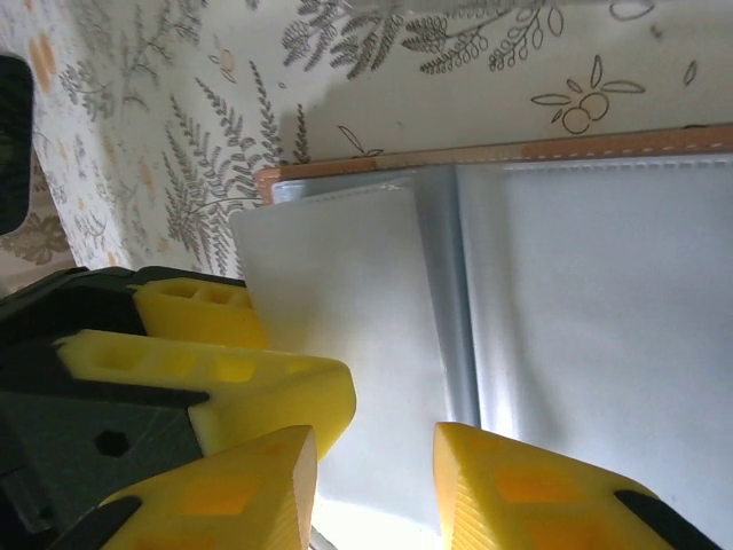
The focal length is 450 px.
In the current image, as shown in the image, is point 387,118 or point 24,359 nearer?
point 24,359

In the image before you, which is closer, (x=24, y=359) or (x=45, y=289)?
(x=24, y=359)

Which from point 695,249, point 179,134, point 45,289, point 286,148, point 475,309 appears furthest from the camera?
point 179,134

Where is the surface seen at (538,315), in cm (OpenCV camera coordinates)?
(3.6, 0.9, 9.5)

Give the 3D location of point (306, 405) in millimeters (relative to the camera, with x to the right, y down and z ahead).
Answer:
(-14, 29, 100)

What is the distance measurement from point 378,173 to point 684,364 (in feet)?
0.264

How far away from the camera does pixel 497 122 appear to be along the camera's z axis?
9.6 centimetres

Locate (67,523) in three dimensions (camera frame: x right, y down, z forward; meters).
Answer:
(-0.062, 0.051, 0.091)

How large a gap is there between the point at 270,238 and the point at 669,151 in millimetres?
89

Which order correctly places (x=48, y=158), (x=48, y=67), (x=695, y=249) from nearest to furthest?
(x=695, y=249), (x=48, y=67), (x=48, y=158)

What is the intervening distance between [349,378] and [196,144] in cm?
14.4

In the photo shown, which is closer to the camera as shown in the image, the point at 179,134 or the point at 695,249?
the point at 695,249

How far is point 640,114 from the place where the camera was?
0.077 meters

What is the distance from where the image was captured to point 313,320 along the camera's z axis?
0.403ft

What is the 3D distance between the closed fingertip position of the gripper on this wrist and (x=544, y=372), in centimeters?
4.0

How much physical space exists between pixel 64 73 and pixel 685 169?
378 mm

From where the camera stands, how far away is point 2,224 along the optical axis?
0.392 ft

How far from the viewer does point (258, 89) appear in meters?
0.154

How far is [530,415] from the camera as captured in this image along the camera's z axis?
0.337 feet

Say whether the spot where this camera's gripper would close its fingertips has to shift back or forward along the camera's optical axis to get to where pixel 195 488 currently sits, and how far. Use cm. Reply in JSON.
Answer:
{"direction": "back", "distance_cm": 2.6}

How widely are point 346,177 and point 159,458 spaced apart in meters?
0.086

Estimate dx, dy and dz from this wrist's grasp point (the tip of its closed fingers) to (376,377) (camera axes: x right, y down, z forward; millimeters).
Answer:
(1, -7, 29)

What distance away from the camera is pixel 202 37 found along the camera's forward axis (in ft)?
0.550

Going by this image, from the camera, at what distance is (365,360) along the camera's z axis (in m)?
0.121

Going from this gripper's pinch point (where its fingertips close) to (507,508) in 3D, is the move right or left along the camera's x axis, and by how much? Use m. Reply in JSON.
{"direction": "right", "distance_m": 0.017}

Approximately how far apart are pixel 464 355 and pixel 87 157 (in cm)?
34.5

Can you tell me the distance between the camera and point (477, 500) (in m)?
0.061
